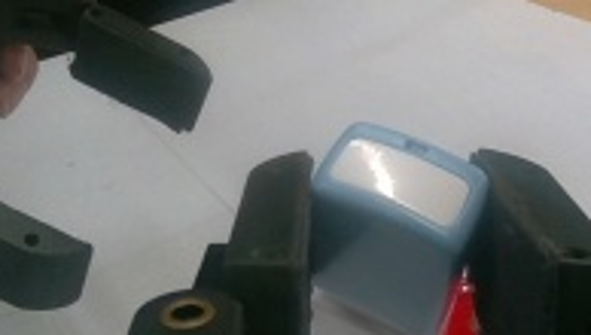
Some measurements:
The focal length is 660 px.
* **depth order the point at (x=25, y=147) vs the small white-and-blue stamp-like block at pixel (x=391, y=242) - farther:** The point at (x=25, y=147).
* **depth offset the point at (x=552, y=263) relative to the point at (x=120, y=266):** -22.9 cm.
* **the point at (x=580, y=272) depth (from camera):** 7.0 cm.
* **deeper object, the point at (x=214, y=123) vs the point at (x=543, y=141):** The point at (x=214, y=123).
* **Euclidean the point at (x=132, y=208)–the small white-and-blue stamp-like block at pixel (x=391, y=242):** 26.2 cm.
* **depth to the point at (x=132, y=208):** 33.4 cm.
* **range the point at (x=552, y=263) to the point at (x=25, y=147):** 37.2 cm.
